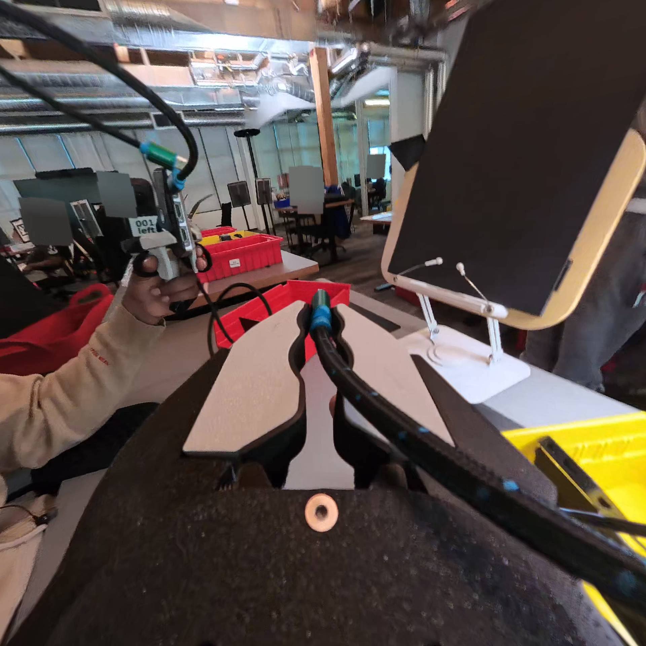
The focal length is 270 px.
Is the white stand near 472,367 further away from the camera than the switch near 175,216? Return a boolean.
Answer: True
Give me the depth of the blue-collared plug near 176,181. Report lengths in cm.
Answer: Approximately 29.1 centimetres.
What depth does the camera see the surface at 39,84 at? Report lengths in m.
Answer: Approximately 3.822 metres.
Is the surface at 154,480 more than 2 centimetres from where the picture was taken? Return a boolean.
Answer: True
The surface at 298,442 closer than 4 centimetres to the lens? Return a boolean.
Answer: False
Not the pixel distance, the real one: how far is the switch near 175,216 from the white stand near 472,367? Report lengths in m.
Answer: Approximately 0.531 metres.
